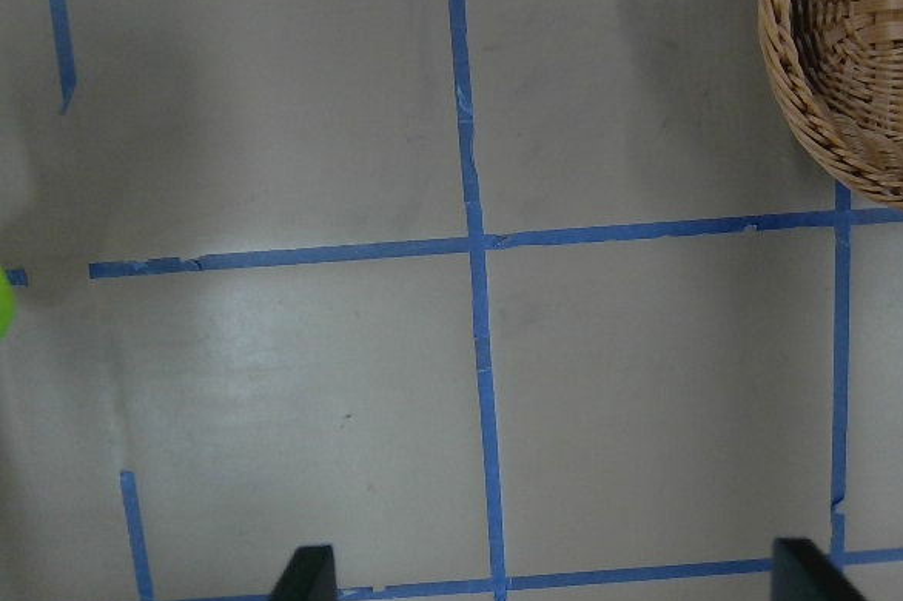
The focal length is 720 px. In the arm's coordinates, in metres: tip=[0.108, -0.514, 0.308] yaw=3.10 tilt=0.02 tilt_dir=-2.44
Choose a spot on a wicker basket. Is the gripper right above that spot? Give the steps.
Wicker basket: at (871, 14)
Going straight down, the gripper lands at: (510, 341)
Error right in the image ≈ 0.221 m
Error up in the image ≈ 0.196 m
Image right, in the arm's axes = (cos(yaw), sin(yaw)) = (cos(3.10), sin(3.10)) = (-0.999, 0.042)
Image up, in the arm's axes = (-sin(yaw), cos(yaw)) = (-0.042, -0.999)
Move = error right * image right + error up * image up = 0.221 * (-0.999, 0.042) + 0.196 * (-0.042, -0.999) = (-0.229, -0.187) m
Goal = tip + move = (0.108, -0.514) + (-0.229, -0.187) = (-0.121, -0.701) m
Distance to move = sqrt((-0.229)^2 + (-0.187)^2) = 0.296 m
Lined up (within 0.02 m)? 0.296 >= 0.02, so no
